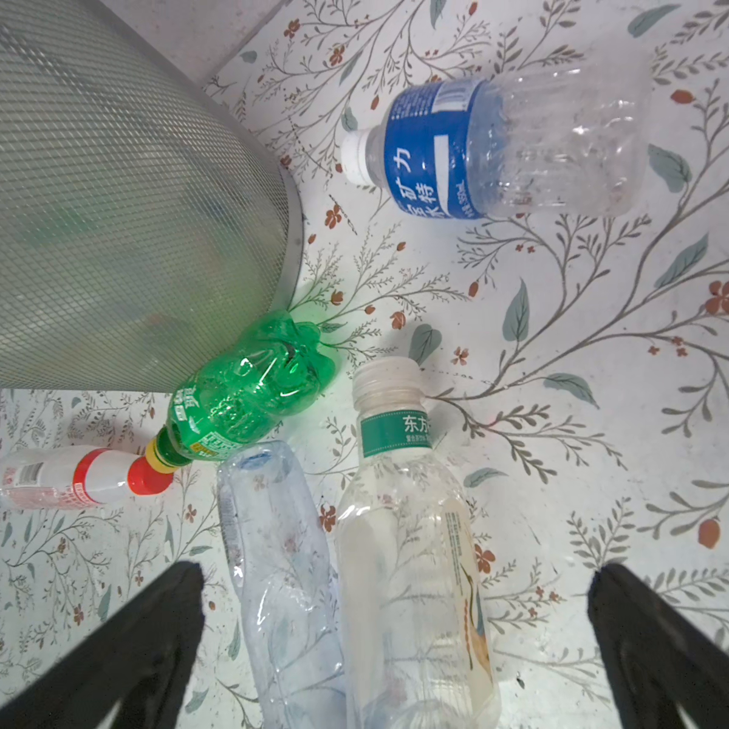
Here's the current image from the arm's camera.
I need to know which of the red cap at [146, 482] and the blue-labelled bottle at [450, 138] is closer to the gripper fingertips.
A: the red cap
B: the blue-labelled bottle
B
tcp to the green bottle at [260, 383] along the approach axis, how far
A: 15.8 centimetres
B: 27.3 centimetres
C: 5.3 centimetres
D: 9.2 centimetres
A
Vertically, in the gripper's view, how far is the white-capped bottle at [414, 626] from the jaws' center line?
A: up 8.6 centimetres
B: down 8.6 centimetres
B
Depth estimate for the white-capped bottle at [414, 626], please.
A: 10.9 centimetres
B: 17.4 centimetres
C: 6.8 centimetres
B
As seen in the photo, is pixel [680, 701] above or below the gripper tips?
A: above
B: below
B
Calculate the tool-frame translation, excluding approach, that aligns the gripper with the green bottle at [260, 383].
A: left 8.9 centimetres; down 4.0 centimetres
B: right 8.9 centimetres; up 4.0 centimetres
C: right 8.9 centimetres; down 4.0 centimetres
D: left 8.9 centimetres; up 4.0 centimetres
A
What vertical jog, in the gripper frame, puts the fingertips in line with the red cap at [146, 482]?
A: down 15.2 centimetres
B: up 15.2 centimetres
A
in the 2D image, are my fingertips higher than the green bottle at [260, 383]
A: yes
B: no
B
